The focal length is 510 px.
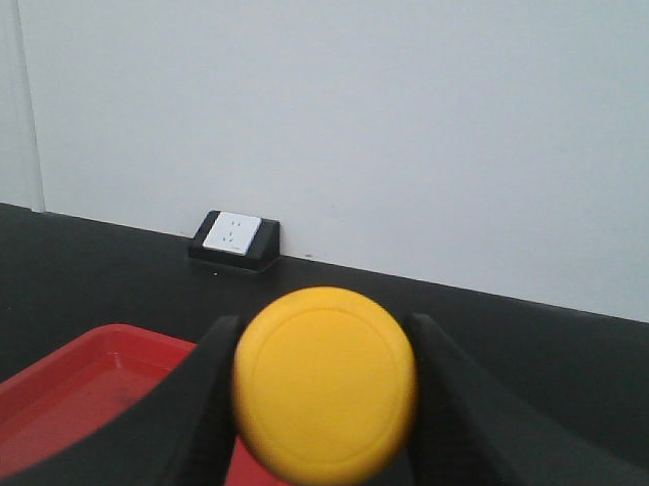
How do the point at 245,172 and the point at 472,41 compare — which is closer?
the point at 472,41

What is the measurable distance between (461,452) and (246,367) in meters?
0.047

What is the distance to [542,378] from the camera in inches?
25.57

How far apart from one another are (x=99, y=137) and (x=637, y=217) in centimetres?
97.4

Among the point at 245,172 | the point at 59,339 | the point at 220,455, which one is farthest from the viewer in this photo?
the point at 245,172

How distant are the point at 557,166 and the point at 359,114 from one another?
1.039 feet

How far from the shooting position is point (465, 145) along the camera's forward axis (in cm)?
80.3

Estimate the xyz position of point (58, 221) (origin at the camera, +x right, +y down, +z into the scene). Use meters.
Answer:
(-0.569, -0.046, 1.091)

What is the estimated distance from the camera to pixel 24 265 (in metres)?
0.879

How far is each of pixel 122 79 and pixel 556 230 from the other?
817 mm

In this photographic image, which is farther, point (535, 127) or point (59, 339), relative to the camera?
point (535, 127)

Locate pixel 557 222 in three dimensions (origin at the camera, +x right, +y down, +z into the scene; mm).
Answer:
(364, -32, 800)

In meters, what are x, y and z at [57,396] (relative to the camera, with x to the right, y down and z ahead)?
(-0.292, 0.168, 0.564)

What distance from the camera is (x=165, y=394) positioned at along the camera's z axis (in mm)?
83

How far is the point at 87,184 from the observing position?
42.59 inches

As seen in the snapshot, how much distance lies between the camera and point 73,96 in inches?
39.77

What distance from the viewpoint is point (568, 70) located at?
724mm

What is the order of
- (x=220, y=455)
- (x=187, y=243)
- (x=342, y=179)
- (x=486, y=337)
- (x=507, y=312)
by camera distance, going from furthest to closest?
(x=187, y=243) > (x=342, y=179) > (x=507, y=312) > (x=486, y=337) > (x=220, y=455)

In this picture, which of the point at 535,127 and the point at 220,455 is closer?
the point at 220,455

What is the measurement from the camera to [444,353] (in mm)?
98

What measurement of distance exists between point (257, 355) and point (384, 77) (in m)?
0.766

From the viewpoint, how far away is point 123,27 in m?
0.914
